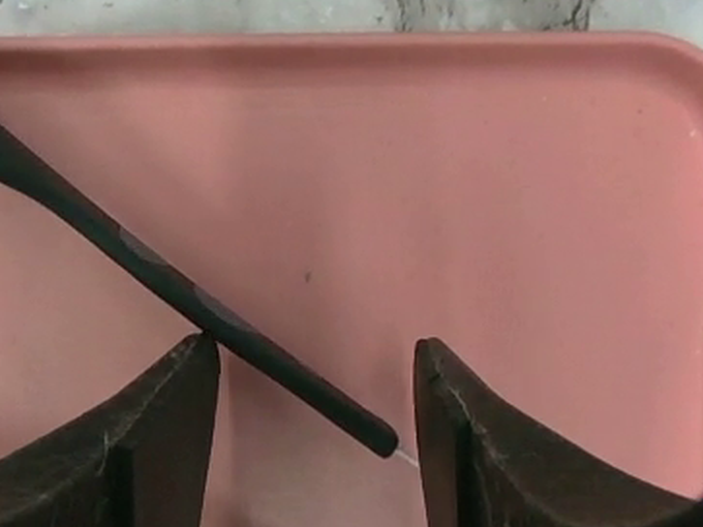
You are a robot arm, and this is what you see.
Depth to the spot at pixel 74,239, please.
6.5in.
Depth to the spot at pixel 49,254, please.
6.5in.
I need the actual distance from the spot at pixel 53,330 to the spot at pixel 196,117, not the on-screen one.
2.2in.
